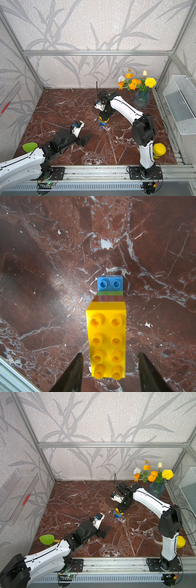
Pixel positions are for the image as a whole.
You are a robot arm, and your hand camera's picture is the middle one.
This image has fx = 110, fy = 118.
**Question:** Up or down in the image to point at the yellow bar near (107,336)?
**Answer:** up

